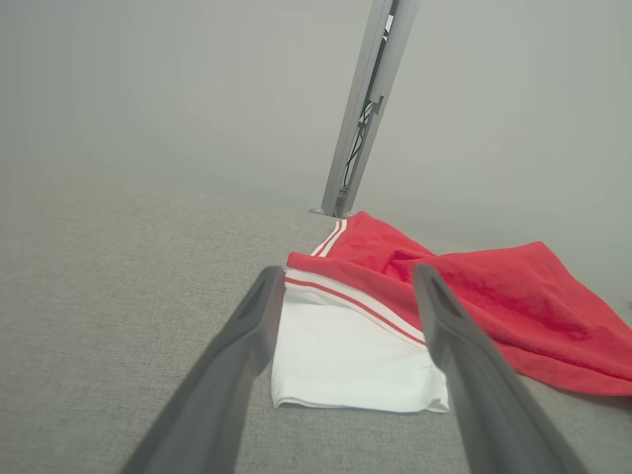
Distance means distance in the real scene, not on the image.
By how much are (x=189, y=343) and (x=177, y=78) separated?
56.0 centimetres

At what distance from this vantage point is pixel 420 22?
569 mm

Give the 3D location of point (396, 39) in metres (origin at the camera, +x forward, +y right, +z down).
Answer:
(0.583, 0.147, -0.359)

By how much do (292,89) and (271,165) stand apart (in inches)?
6.19

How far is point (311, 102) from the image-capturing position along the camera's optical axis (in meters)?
0.64

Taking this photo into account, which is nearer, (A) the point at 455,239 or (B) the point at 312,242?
(B) the point at 312,242

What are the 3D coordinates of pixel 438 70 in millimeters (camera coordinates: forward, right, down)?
(606, 235, -320)

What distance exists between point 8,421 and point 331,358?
0.18 metres

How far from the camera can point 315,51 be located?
1.935ft

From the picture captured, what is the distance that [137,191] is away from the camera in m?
0.40

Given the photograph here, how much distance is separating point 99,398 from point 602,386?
0.37m

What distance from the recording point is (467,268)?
0.992 ft

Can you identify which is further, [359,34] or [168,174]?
[168,174]

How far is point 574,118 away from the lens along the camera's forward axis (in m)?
0.63

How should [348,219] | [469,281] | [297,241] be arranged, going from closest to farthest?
1. [469,281]
2. [297,241]
3. [348,219]

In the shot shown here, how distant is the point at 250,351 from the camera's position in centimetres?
7.9

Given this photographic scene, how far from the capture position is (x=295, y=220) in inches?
16.67

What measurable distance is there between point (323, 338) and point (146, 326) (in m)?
0.12

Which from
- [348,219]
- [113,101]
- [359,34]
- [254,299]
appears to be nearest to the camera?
[254,299]

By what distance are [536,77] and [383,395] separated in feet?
2.28

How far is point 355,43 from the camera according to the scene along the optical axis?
58.1 centimetres

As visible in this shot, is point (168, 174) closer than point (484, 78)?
No

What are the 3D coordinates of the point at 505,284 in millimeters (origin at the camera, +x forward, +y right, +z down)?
(296, 186, 46)
